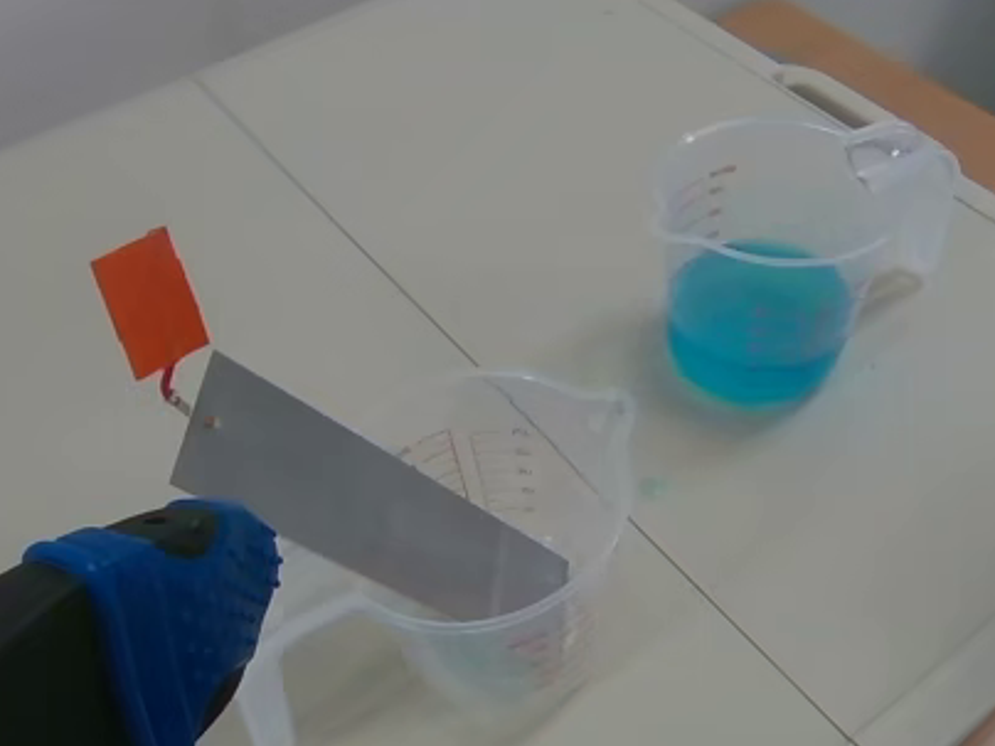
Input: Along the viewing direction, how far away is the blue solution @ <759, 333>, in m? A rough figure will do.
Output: 0.37
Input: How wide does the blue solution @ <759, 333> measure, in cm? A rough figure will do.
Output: 7
